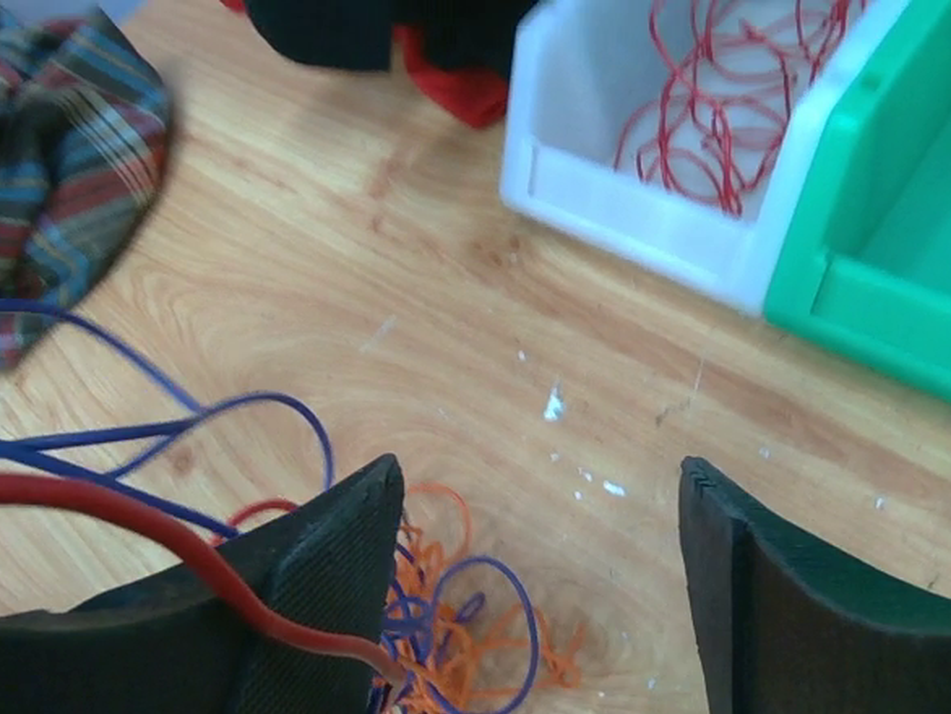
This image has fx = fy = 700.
[INFO] gripper lateral delta to the plaid cloth at pixel (28, 109): Left: 28 cm.
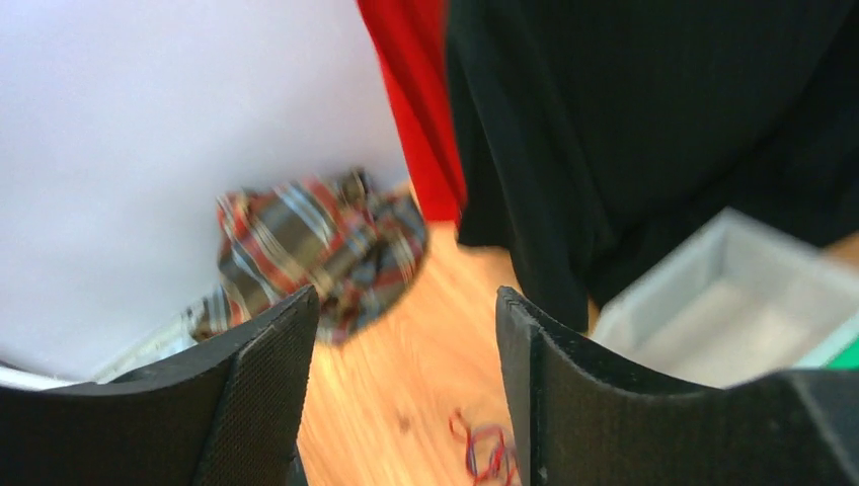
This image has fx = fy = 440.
[INFO] gripper lateral delta to the black garment at pixel (651, 111): Right: 16 cm.
